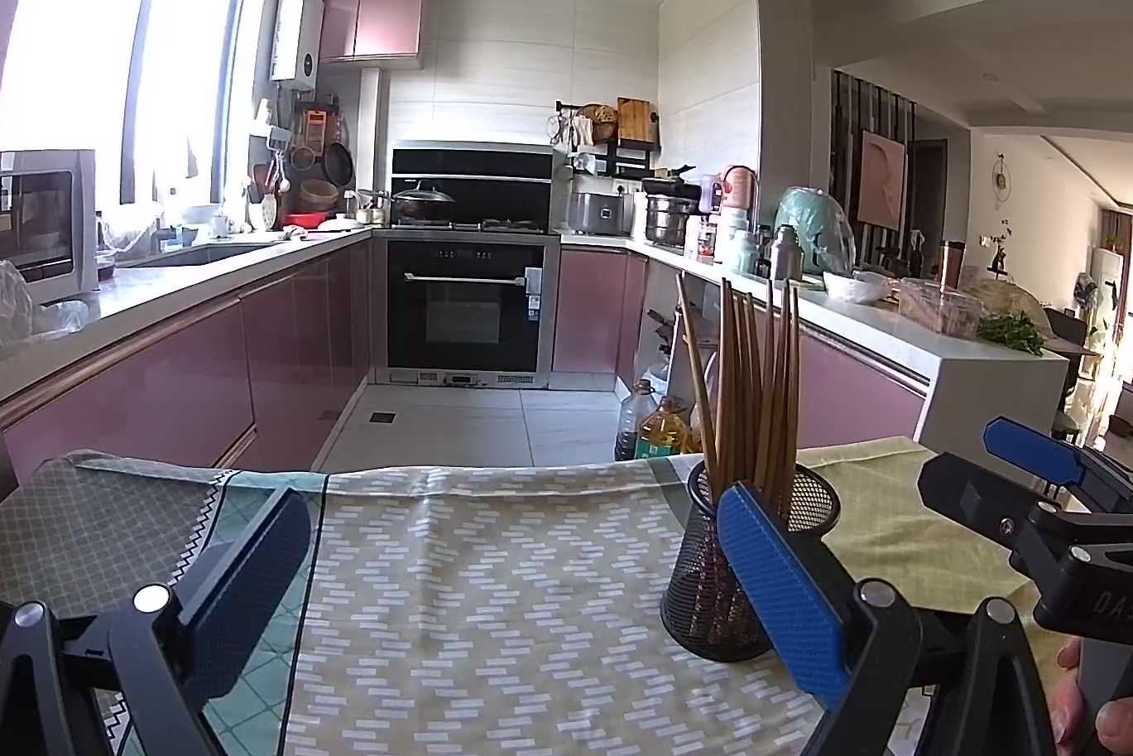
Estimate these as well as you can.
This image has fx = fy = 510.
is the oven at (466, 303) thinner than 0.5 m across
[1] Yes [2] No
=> 2
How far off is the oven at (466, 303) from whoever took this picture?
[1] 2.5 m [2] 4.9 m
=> 1
